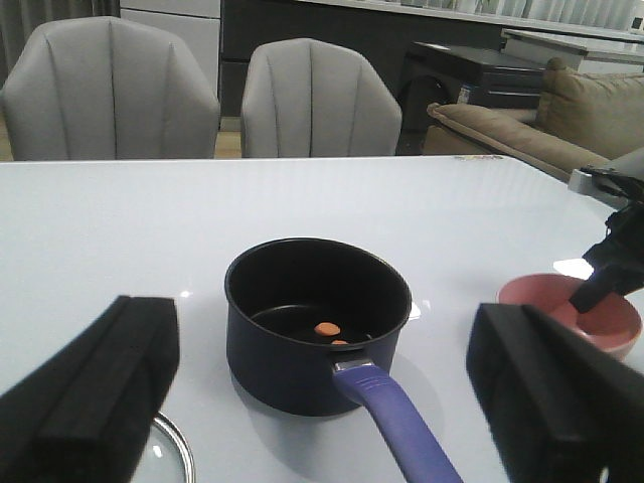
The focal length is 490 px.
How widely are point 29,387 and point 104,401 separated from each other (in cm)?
1.3

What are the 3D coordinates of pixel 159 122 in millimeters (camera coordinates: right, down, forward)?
(-424, -252, 1288)

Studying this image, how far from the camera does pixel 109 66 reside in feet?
4.086

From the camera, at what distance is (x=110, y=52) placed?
124.4 cm

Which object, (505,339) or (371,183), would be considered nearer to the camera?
(505,339)

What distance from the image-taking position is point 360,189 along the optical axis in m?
0.885

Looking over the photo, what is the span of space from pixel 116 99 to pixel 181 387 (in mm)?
1031

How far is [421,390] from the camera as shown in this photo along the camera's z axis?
18.30 inches

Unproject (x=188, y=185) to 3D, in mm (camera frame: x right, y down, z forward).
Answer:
(-219, -55, 808)

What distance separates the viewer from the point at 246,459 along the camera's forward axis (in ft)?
1.243

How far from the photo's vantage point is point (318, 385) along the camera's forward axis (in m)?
0.393

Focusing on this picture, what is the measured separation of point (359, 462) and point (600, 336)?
30.2 cm

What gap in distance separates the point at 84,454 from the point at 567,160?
5.184 ft

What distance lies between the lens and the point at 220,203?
765mm

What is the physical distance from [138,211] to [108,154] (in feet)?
2.193

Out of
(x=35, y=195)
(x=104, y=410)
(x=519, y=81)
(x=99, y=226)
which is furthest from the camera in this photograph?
(x=519, y=81)

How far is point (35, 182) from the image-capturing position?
746 millimetres

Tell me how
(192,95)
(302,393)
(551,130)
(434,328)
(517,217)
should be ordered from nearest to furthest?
(302,393)
(434,328)
(517,217)
(192,95)
(551,130)

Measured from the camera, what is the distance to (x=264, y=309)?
52.5cm

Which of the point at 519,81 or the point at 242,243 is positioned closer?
the point at 242,243

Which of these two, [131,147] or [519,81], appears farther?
[519,81]

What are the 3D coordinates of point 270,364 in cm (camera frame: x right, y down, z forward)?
(-4.2, 11.7, 39.7)

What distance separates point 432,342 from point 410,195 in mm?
402
